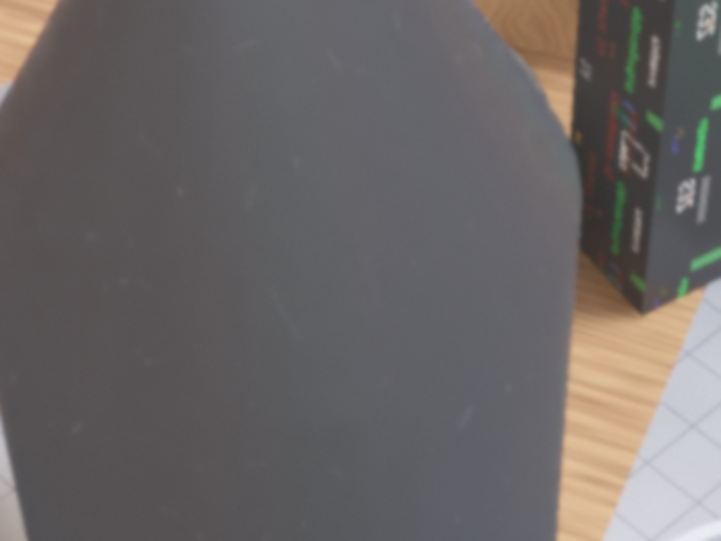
Q1. What is the distance between pixel 15,228 and the bottle at 281,354, measured point to point?
A1. Somewhere around 1.6 in.

Q2. What's the depth of pixel 583,112 in this frame?
A2. Pixel 583,112 sits about 23.5 in away.

Q3. Tell me the distance from the viewpoint to the bottle at 281,354.
A3. Its depth is about 11.5 in.

Q4. what is distance of pixel 379,42 to the camera
A4. 11.2 in from the camera.

Q5. In this photo, does pixel 548,430 lie less than 6 in from the point the shot was taken from? Reply YES or NO.
A5. NO

Q6. Depth check: which is nearer the camera, pixel 112,259 or pixel 585,201?
A6. That would be pixel 112,259.

